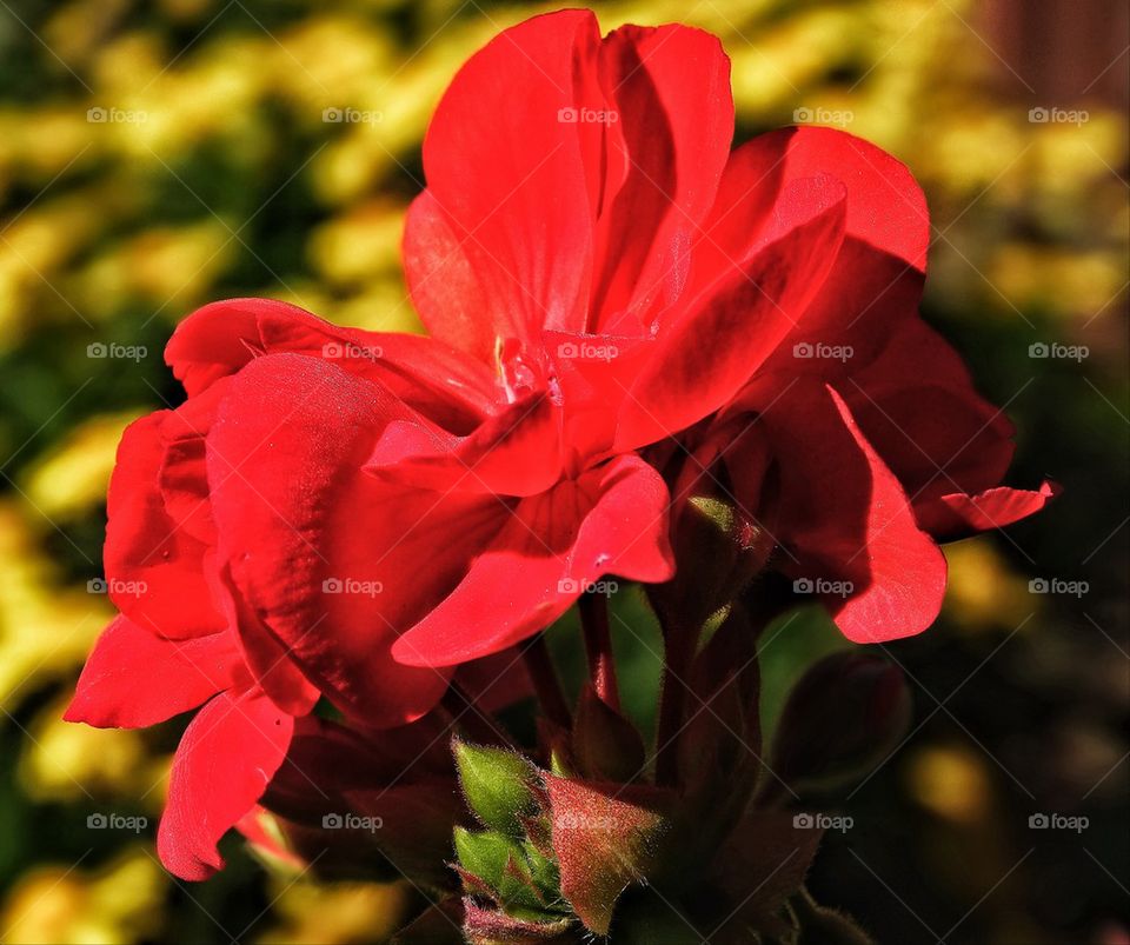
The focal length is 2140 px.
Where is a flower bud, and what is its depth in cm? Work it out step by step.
Pixel: (841, 721)
Endpoints: (785, 782), (892, 665)
Apparent span = √((892 − 785)² + (782 − 665)²) = 159 px
Real span ≈ 1.3 cm
Depth = focal length × real span / apparent span = 2140 × 1.3 / 159 = 17.5 cm
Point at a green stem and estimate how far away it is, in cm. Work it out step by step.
Pixel: (672, 700)
Endpoints: (664, 784), (679, 626)
Apparent span = √((679 − 664)² + (784 − 626)²) = 159 px
Real span ≈ 1.2 cm
Depth = focal length × real span / apparent span = 2140 × 1.2 / 159 = 16.2 cm
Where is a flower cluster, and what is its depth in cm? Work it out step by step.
Pixel: (542, 448)
Endpoints: (97, 724), (923, 201)
Apparent span = √((923 − 97)² + (724 − 201)²) = 978 px
Real span ≈ 7.1 cm
Depth = focal length × real span / apparent span = 2140 × 7.1 / 978 = 15.5 cm
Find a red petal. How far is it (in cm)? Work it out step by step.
Pixel: (336, 531)
Endpoints: (261, 358), (410, 718)
Apparent span = √((410 − 261)² + (718 − 358)²) = 390 px
Real span ≈ 2.6 cm
Depth = focal length × real span / apparent span = 2140 × 2.6 / 390 = 14.3 cm
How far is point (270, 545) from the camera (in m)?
0.141
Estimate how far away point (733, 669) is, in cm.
16.2
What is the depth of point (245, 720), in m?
0.152
